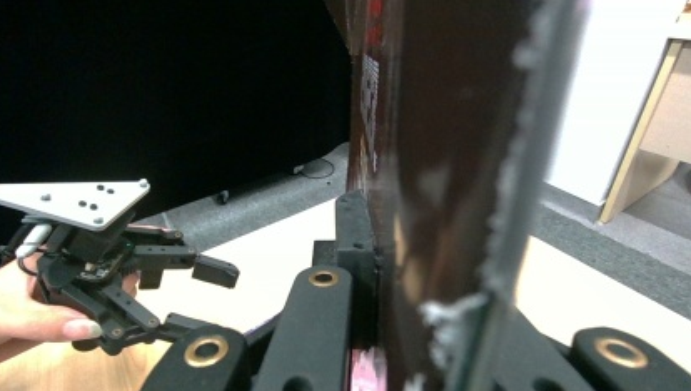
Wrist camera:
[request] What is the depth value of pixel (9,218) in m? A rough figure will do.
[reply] 1.14
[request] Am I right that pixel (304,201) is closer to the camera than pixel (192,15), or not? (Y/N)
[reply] N
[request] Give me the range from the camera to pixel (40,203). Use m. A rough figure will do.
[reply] 0.23
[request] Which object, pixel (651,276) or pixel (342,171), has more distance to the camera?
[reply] pixel (342,171)
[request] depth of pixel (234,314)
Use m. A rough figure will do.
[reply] 0.40
